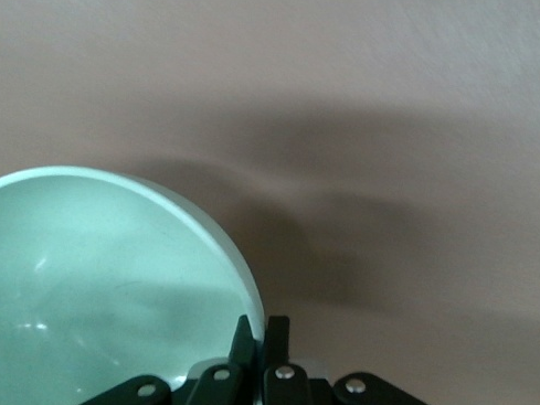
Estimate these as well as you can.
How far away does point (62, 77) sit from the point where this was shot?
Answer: about 24.5 cm
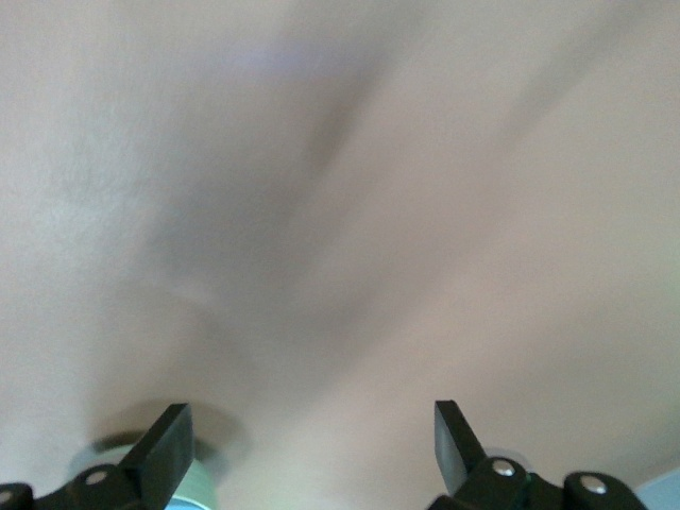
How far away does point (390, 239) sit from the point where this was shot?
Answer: about 25.4 cm
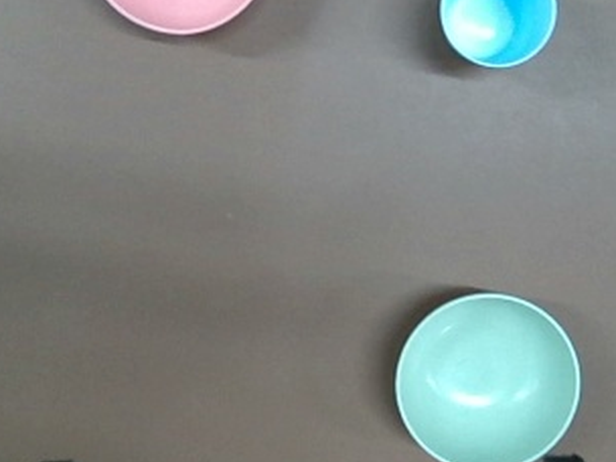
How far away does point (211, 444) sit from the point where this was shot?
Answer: about 64.7 cm
